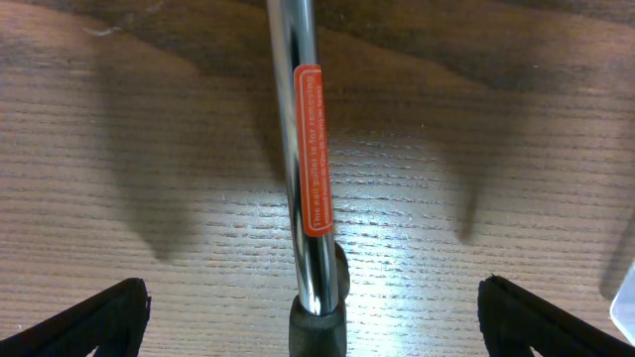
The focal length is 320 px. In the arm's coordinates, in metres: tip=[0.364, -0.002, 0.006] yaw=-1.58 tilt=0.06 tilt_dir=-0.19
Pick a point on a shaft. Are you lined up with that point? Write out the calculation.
Shaft: at (292, 29)
Where the gripper would land: (316, 292)
Gap right in the image ≈ -0.006 m
Gap up in the image ≈ 0.071 m
Image right, in the arm's axes = (cos(yaw), sin(yaw)) = (cos(-1.58), sin(-1.58)) = (-0.009, -1.000)
Image up, in the arm's axes = (-sin(yaw), cos(yaw)) = (1.000, -0.009)
Move = gap right * image right + gap up * image up = -0.006 * (-0.009, -1.000) + 0.071 * (1.000, -0.009) = (0.071, 0.005) m
Goal = tip + move = (0.364, -0.002) + (0.071, 0.005) = (0.435, 0.003) m
Length of the move = sqrt(0.071^2 + 0.005^2) = 0.071 m
Lined up (within 0.02 m)? 0.071 >= 0.02, so no
